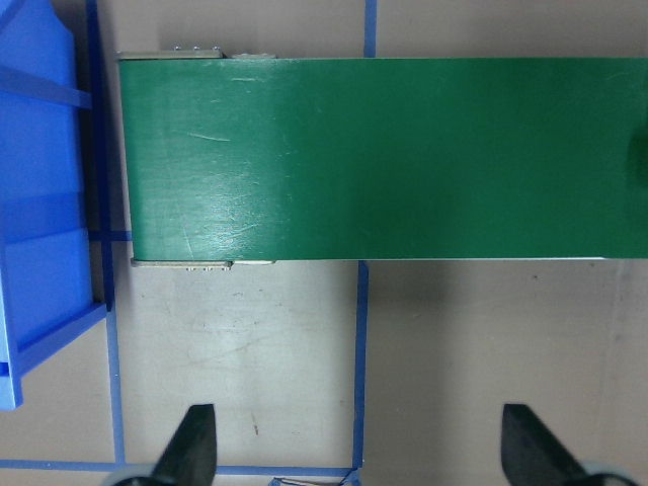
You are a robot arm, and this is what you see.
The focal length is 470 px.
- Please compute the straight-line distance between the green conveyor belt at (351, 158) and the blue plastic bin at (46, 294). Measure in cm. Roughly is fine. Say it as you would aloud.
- Twenty-six centimetres
